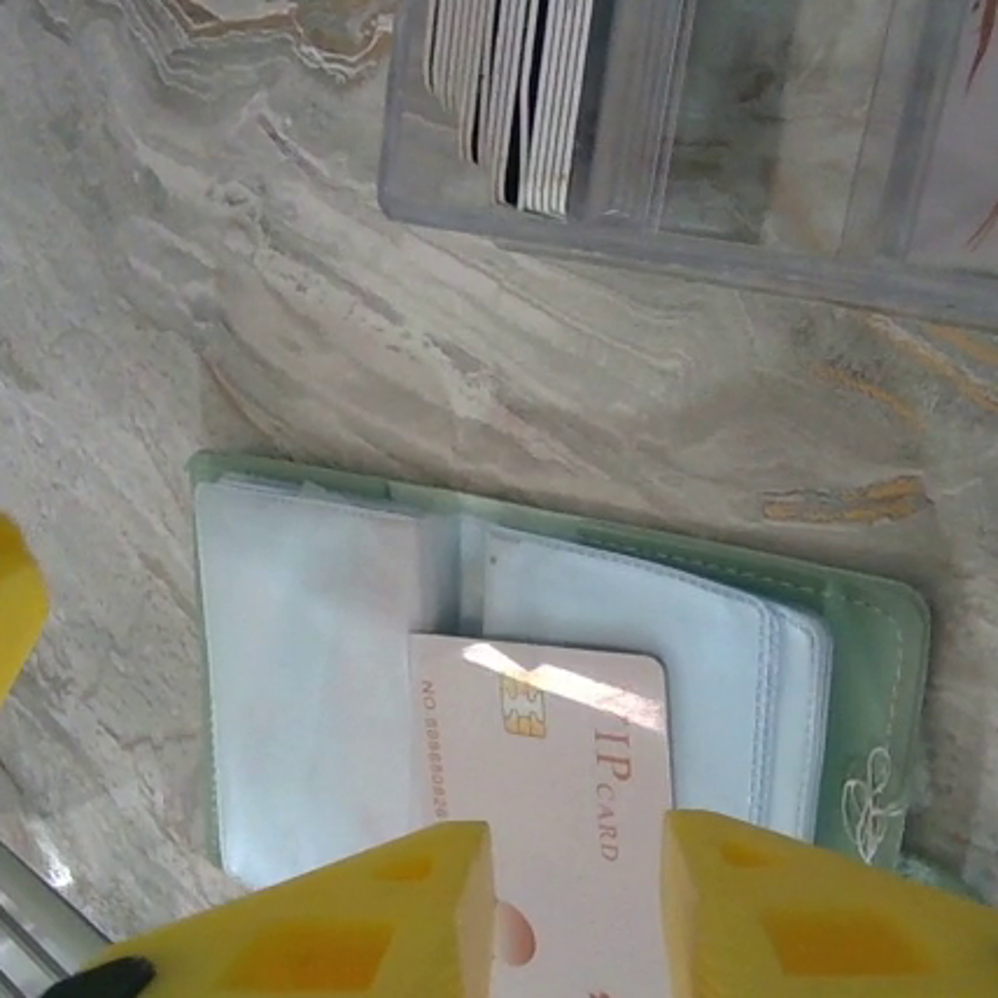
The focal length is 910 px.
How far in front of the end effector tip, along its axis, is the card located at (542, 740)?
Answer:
6.0 cm
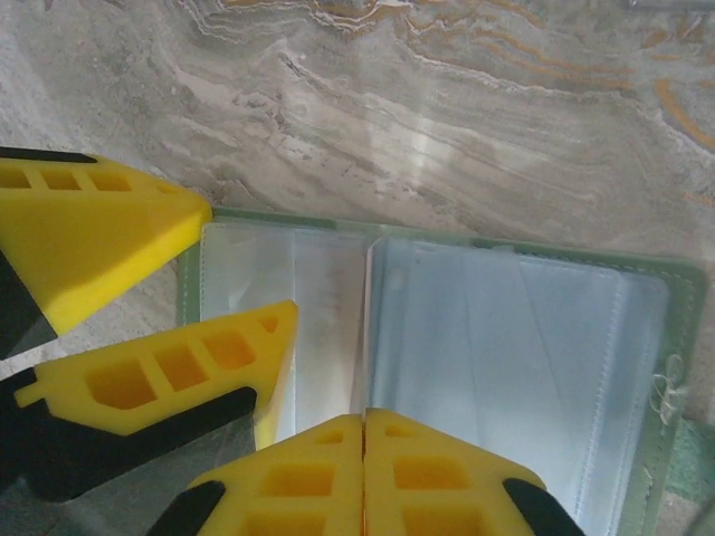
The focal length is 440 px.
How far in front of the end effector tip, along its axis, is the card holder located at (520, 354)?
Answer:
3.3 cm
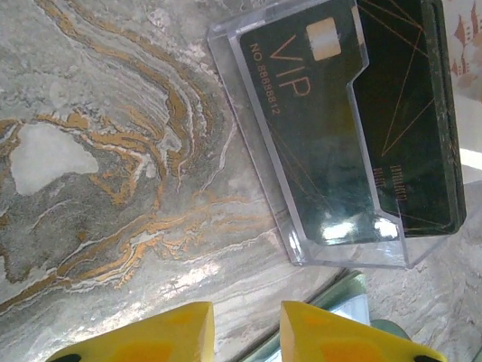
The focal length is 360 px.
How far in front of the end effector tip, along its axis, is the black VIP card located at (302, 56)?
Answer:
5.3 cm
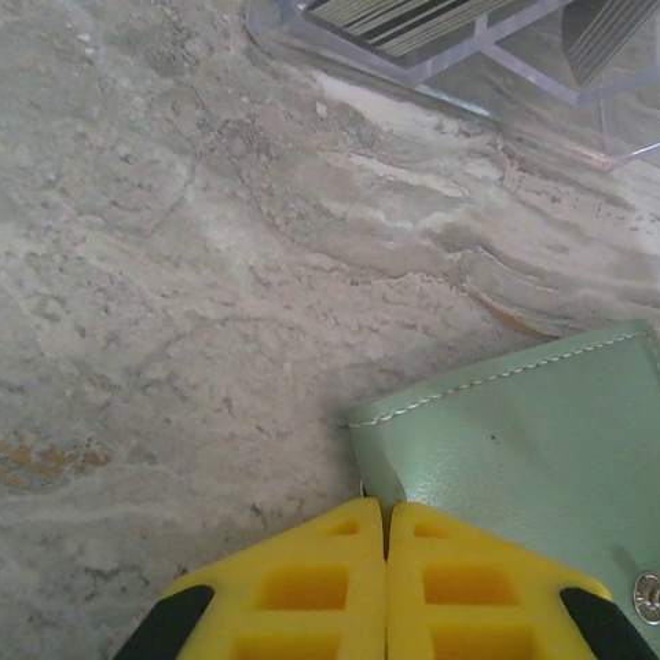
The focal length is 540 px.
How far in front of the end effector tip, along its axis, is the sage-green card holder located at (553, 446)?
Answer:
1.5 cm
